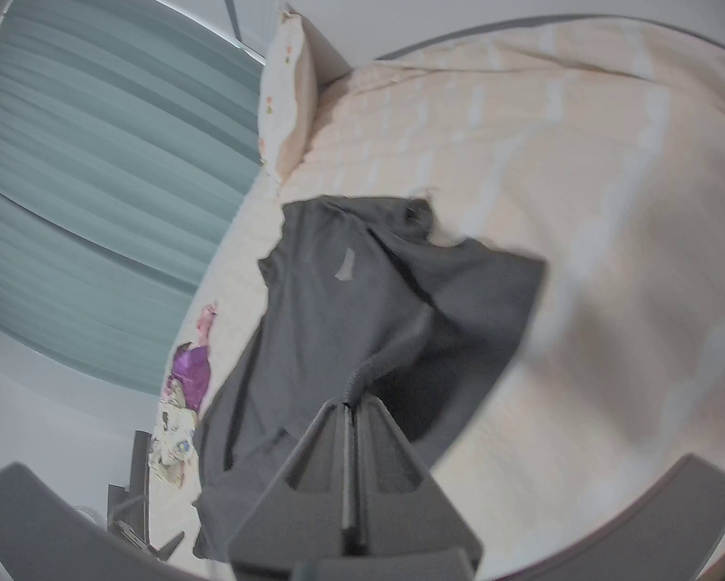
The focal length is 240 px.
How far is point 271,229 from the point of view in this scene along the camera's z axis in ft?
1.558

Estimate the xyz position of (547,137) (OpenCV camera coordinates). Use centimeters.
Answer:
(12.3, -9.6, 11.8)

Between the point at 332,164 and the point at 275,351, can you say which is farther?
the point at 332,164

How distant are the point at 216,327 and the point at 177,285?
1.361 metres

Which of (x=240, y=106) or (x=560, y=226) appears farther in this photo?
(x=240, y=106)

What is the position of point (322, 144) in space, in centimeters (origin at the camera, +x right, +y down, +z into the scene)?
(-8.2, -31.1, 45.9)

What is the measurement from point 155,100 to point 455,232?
67.07 inches

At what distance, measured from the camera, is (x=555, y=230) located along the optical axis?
0.351 ft

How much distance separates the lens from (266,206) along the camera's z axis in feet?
1.933

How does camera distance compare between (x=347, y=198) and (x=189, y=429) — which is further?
(x=189, y=429)

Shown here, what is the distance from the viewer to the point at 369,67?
380 millimetres

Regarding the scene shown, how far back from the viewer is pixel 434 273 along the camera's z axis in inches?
5.25

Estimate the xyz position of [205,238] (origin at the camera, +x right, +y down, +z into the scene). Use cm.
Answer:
(-106.1, -34.1, 142.6)

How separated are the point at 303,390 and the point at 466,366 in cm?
14.3

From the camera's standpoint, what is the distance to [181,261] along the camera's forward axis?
142.9 cm

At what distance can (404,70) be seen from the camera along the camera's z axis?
293 mm

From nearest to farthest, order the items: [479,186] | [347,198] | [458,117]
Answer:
[479,186], [458,117], [347,198]

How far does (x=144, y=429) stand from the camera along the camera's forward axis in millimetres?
1794

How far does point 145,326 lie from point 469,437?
232.2 centimetres

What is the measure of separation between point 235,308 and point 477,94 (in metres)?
0.546

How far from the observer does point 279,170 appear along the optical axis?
50.2 cm

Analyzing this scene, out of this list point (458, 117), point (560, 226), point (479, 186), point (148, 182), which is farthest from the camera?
point (148, 182)

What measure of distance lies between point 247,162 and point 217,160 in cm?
19.3
